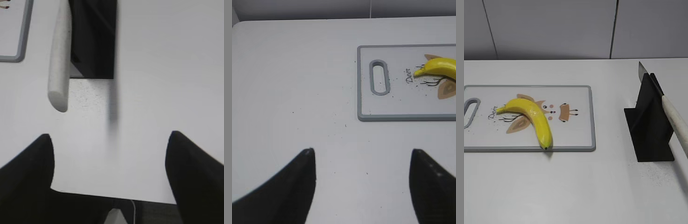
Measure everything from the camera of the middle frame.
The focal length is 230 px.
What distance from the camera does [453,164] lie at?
1.166ft

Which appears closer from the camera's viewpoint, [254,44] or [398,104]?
[398,104]

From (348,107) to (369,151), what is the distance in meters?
0.103

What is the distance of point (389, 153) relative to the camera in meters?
0.377

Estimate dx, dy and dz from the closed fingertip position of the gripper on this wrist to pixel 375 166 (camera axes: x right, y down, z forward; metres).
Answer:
(0.041, 0.057, 0.243)

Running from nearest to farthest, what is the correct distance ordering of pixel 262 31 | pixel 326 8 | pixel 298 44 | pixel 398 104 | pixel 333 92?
pixel 398 104 < pixel 333 92 < pixel 298 44 < pixel 262 31 < pixel 326 8

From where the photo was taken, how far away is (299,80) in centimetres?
50.3

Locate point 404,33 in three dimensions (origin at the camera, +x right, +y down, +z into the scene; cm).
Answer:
(16.0, -20.7, 59.4)

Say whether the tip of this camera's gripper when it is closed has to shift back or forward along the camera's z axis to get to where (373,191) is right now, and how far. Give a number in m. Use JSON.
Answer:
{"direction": "forward", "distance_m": 0.220}

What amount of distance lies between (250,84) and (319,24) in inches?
10.53

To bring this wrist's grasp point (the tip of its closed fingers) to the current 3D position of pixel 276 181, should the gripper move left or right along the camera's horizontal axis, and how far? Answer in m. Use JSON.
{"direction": "left", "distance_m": 0.036}

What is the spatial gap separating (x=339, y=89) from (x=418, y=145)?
19.5cm

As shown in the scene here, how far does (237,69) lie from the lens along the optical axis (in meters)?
0.536

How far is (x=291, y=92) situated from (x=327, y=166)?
18.6 centimetres

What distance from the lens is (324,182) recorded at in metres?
0.354

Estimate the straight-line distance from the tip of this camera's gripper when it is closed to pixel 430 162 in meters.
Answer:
0.034

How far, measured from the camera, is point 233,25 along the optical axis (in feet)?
2.279

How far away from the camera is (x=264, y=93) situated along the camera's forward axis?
0.482 meters

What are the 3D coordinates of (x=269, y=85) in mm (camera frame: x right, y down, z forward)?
(-159, -57, 498)

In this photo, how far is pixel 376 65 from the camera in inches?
20.33

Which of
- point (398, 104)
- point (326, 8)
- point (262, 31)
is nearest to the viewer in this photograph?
point (398, 104)

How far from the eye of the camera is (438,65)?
45.9cm

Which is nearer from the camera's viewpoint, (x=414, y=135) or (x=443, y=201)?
(x=443, y=201)

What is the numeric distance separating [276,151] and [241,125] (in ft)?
0.308

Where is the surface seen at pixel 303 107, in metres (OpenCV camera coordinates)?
(-0.079, -0.010, 0.453)

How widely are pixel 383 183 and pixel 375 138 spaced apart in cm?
7.9

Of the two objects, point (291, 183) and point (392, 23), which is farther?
point (392, 23)
